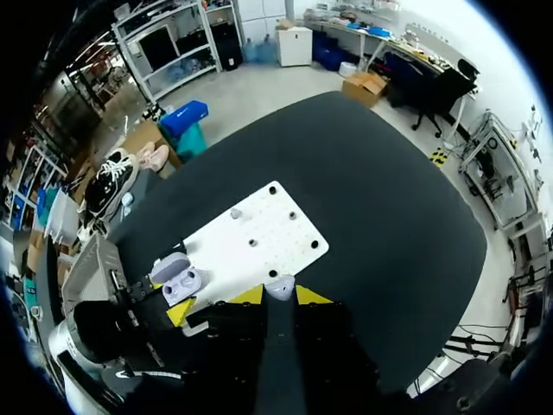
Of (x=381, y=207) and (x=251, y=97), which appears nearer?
(x=381, y=207)

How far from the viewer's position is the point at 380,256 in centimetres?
28.1

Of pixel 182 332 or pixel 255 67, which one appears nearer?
pixel 182 332

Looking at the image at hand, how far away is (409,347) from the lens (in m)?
0.21

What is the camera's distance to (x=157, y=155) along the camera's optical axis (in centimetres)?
68.1

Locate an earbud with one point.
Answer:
(279,286)

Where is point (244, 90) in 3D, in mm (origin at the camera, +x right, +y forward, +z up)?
(-422, 1769, 1514)

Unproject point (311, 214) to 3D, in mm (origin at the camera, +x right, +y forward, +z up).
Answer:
(54, 316, 4)

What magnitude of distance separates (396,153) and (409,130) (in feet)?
5.44

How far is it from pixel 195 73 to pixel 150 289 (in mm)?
3119

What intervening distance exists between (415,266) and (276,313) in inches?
10.50

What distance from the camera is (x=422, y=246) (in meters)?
0.28

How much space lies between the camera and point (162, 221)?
13.18 inches

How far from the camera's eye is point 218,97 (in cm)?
176.7

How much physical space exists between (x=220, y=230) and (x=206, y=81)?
9.358 ft

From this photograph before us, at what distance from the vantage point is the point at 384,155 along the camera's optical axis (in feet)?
1.17

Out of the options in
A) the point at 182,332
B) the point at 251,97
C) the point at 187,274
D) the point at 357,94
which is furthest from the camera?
the point at 251,97

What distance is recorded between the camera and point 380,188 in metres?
0.33
